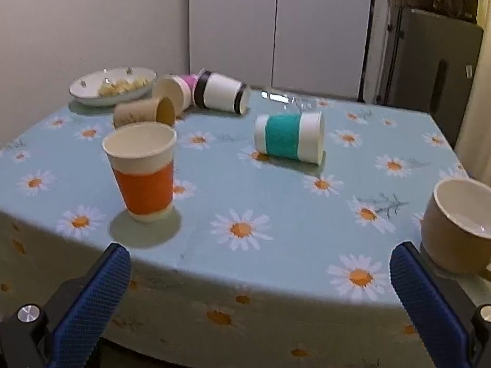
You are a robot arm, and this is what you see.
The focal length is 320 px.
The teal-banded cup located at (292, 135) length?
[1] 2.3 inches
[2] 3.8 inches
Answer: 2
How broad is the teal-banded cup located at (292, 135)?
[1] 2.4 inches
[2] 5.5 inches
[3] 1.6 inches
[4] 3.6 inches
Answer: 1
Any idea how far the tan mug located at (477, 239) is from the teal-banded cup located at (292, 135)?
[1] 15.4 inches
[2] 10.6 inches
Answer: 2
What's the camera depth reading for the tan mug located at (477, 239)?
[1] 39.0 inches
[2] 15.0 inches
[3] 9.3 inches
[4] 24.2 inches
Answer: 3
From where this photo was taken, how far away is the teal-banded cup located at (292, 135)?
[1] 17.0 inches
[2] 28.0 inches
Answer: 1
Checking: how far is the brown paper cup located at (149, 109) from my camera right now?
[1] 33.2 inches
[2] 18.4 inches
Answer: 2
